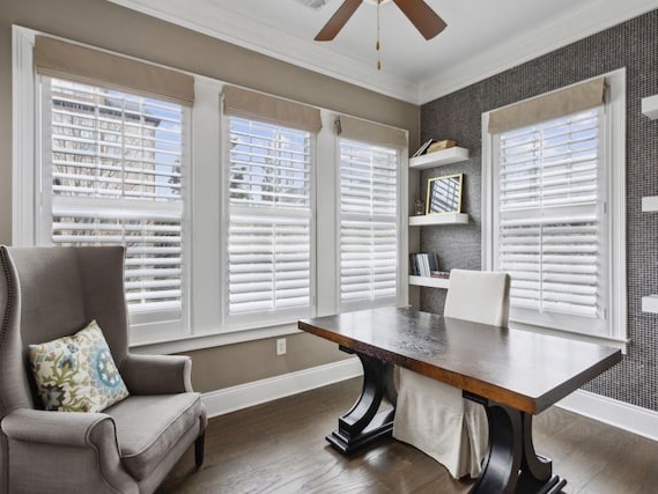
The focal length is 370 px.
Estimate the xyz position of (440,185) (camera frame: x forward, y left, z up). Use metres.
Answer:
(3.71, -1.10, 0.61)

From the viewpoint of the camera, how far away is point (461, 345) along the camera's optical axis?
5.89 ft

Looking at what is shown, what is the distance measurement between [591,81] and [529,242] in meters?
1.20

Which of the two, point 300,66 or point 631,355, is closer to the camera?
point 631,355

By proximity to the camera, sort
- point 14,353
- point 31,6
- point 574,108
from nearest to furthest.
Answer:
point 14,353, point 31,6, point 574,108

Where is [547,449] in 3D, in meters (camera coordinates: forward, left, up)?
(2.22, -1.30, -1.21)

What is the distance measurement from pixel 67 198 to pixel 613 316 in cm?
353

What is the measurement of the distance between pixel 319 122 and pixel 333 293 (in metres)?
1.47

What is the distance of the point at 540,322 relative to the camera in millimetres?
2893

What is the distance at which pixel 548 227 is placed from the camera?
112 inches

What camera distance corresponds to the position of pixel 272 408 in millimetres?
2785

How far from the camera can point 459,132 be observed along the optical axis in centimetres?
356

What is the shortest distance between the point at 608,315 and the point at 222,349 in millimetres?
2708

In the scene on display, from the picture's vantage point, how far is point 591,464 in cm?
206

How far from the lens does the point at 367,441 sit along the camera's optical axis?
224 cm

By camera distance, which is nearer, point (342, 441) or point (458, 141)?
point (342, 441)

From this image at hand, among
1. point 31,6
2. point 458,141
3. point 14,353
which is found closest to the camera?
point 14,353

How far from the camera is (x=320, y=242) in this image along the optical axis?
10.5 feet

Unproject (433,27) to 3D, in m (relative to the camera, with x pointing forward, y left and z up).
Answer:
(2.02, -0.56, 1.19)

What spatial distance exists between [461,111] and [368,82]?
3.04 ft

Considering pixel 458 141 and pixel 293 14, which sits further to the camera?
pixel 458 141

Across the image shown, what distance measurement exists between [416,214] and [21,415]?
3.33m

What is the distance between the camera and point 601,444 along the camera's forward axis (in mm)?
2270
